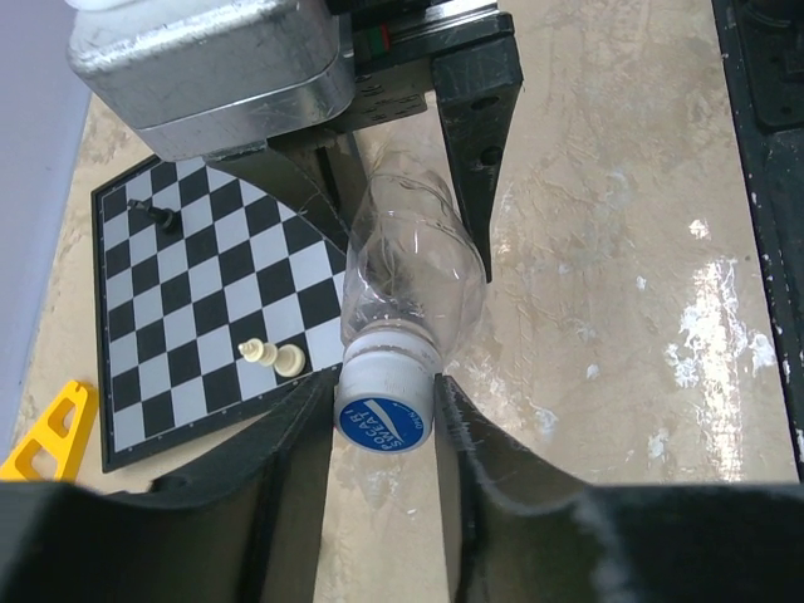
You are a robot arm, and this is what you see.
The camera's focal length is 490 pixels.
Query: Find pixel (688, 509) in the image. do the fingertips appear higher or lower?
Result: In the image, the fingertips appear higher than pixel (688, 509).
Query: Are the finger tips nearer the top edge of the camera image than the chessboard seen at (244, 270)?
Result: No.
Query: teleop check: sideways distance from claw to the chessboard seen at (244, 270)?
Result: Roughly 139 mm to the left.
